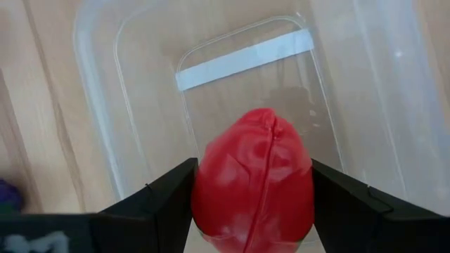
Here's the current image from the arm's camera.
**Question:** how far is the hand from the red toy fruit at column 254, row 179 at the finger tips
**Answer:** It measures 3.6 cm.

